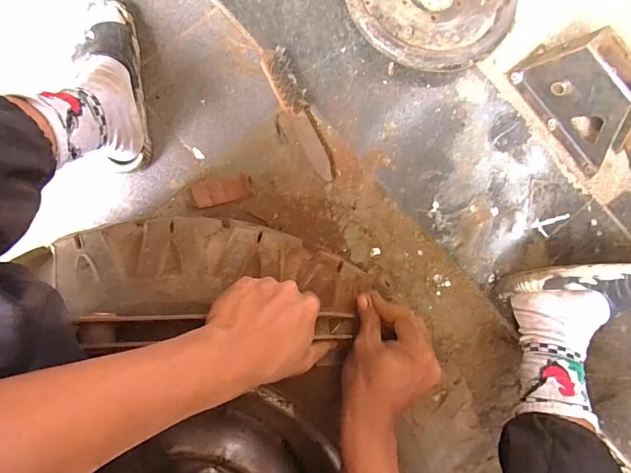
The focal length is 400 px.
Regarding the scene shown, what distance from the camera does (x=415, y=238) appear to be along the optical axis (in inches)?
27.10

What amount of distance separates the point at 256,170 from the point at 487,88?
16.96 inches

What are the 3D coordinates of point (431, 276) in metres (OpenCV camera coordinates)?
(0.191, 0.067, 0.691)

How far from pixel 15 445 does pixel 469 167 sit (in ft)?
2.30

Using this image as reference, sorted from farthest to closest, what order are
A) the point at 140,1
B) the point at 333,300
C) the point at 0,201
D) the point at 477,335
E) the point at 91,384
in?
the point at 477,335 > the point at 140,1 > the point at 333,300 > the point at 0,201 > the point at 91,384

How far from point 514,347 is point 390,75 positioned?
1.651 feet

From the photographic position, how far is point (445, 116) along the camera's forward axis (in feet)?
2.34

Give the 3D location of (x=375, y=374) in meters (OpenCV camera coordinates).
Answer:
(0.057, 0.133, 0.393)

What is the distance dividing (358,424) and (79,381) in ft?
0.81

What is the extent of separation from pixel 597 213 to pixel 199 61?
728mm

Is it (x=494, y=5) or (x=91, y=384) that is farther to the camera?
(x=494, y=5)

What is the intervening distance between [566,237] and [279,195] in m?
0.50

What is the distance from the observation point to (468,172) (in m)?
0.71

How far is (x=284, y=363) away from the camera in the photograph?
0.35m

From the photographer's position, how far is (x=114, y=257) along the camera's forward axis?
0.42 m

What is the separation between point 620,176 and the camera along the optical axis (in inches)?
30.25

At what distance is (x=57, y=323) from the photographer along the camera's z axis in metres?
0.29

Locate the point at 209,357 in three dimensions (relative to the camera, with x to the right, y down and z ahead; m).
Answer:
(-0.081, 0.091, 0.300)

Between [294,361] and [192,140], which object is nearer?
[294,361]

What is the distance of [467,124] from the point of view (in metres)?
0.72

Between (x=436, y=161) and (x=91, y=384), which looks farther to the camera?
(x=436, y=161)

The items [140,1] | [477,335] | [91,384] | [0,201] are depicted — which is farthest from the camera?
[477,335]

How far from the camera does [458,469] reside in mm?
476
